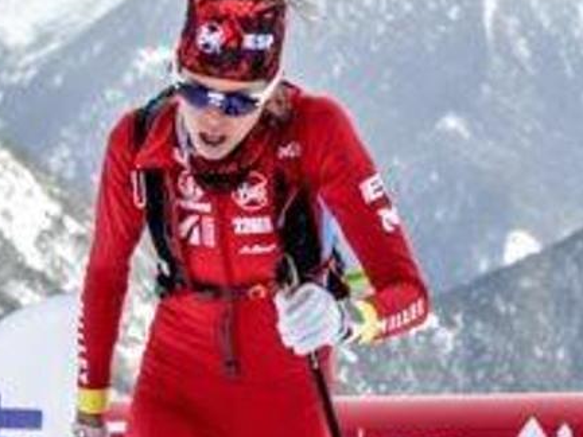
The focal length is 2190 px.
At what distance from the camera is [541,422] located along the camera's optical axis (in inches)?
599

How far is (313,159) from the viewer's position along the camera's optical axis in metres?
9.40

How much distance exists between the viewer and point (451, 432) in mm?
15280

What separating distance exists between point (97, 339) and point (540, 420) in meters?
6.16

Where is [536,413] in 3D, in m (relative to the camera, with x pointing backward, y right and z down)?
(-15.21, 1.71, 1.36)

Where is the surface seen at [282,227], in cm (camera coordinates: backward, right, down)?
(-954, -4, 4)

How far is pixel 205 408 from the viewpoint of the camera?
9.58 m

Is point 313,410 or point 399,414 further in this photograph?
point 399,414

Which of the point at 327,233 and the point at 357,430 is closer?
the point at 327,233

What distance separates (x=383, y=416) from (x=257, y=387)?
5.61 m

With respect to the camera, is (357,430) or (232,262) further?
(357,430)

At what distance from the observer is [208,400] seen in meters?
9.57

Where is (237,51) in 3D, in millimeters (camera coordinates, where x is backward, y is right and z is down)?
(-8987, -221, -685)

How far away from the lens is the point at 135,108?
9.38 metres

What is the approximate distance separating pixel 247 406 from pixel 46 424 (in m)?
4.12

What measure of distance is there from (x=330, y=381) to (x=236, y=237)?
2.70ft

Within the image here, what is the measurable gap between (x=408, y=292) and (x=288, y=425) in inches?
33.2

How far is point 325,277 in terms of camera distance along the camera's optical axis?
9680 mm

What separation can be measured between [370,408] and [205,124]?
6318 millimetres

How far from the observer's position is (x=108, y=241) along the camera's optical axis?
9639mm

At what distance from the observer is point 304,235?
9565 millimetres
